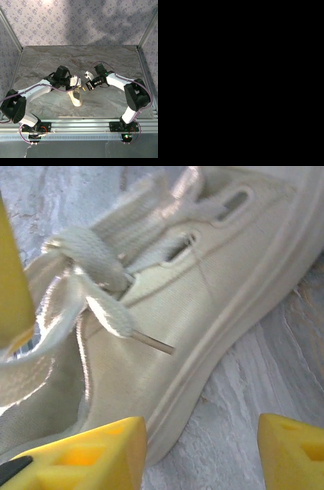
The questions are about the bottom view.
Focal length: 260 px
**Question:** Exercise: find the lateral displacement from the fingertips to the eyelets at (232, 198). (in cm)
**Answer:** Right by 1.5 centimeters.

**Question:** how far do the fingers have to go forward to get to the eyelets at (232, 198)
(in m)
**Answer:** Around 0.068 meters.

